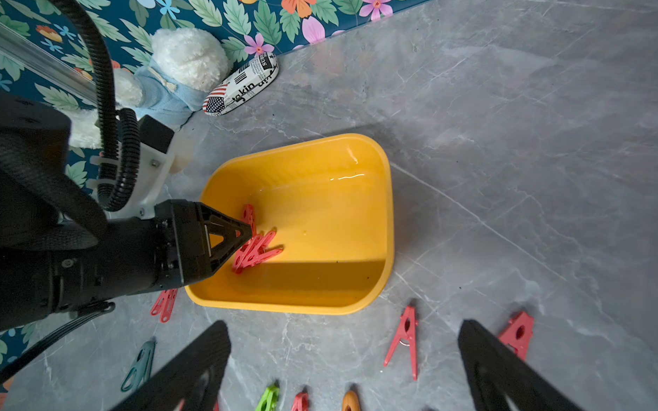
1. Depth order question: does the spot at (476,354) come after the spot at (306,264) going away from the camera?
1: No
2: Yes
1: No
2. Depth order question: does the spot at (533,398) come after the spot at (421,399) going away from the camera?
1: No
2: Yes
1: No
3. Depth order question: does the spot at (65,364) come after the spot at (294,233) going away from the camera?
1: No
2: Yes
2: Yes
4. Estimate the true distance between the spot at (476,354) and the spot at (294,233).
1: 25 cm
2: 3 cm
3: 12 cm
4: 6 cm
1: 25 cm
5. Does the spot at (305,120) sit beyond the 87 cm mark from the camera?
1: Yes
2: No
2: No
